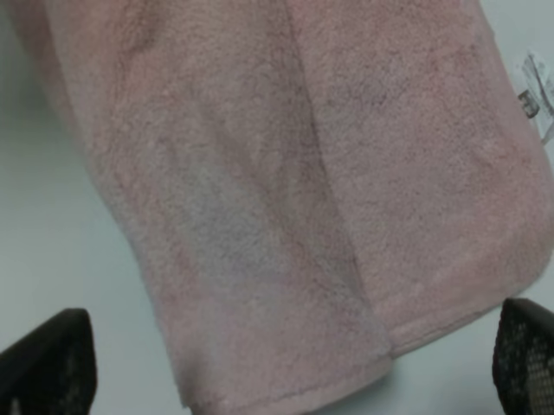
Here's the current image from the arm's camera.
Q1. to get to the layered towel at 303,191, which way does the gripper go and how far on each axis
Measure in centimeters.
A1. 0.6cm right, 0.6cm up, 8.5cm forward.

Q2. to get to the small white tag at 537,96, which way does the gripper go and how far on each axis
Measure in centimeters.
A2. 10.0cm right, 3.6cm up, 11.3cm forward.

